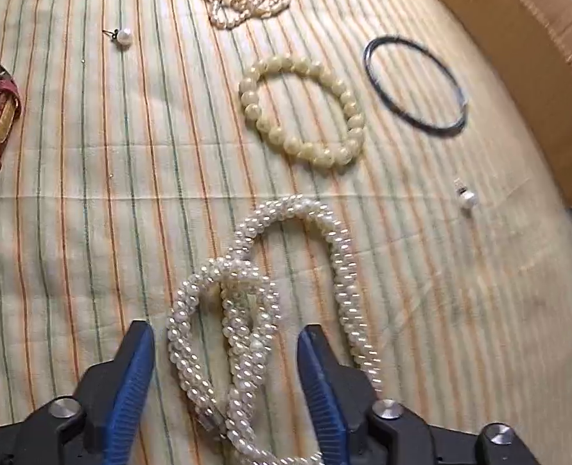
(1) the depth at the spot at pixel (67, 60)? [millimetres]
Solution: 151 mm.
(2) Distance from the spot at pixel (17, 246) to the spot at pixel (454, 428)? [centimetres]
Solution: 19.5 cm.
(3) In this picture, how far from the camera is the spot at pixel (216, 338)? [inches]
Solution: 5.3 in.
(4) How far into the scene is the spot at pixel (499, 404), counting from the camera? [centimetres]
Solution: 16.0 cm.
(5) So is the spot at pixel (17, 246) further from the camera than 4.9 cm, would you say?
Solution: Yep.
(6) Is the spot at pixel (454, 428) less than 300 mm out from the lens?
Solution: Yep.
